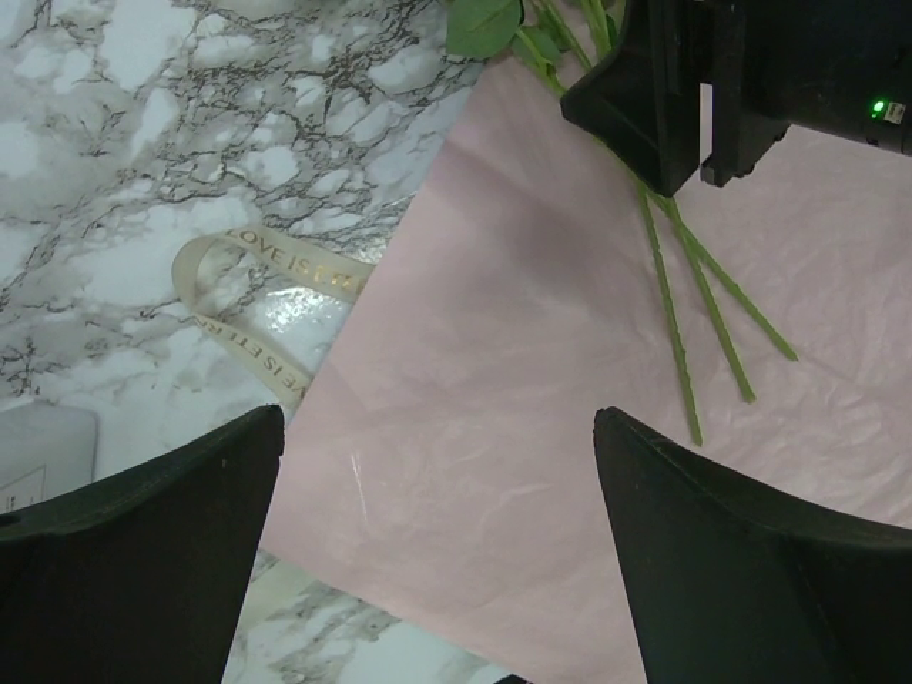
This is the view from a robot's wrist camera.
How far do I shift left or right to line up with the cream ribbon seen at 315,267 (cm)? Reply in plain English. It's 7.8 centimeters left.
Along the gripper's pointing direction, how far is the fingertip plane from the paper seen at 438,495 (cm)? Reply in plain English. Roughly 7.0 centimeters.
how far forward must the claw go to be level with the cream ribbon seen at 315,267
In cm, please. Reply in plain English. Around 16.4 centimeters forward.
